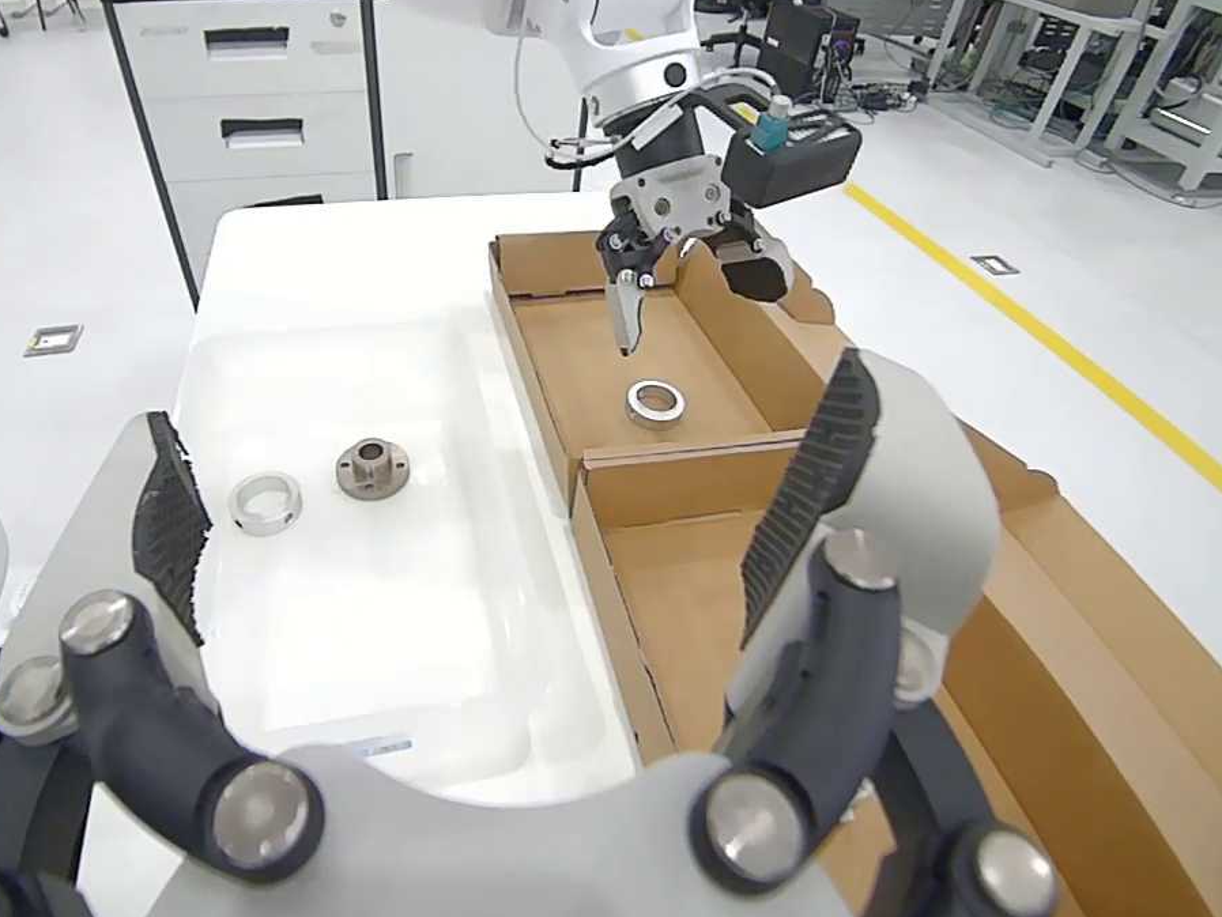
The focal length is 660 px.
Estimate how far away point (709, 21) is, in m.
4.626
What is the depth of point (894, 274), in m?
2.180
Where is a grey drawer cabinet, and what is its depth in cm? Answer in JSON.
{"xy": [249, 89], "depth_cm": 103.1}
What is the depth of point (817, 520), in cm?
8.5
